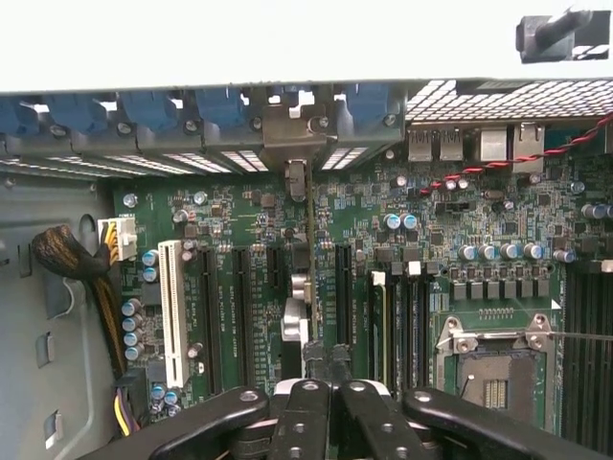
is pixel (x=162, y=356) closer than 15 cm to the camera no
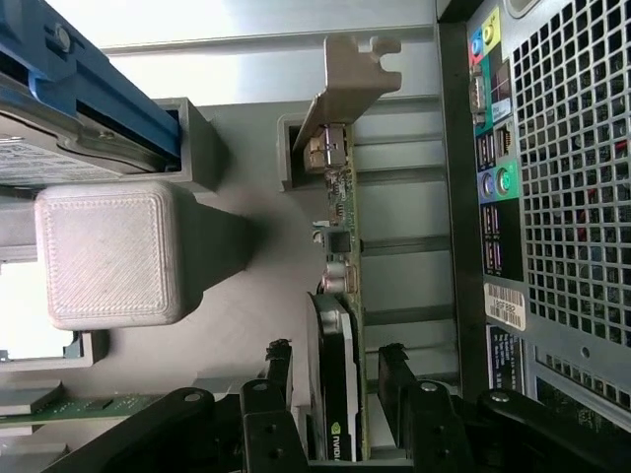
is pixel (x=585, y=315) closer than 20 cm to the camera yes
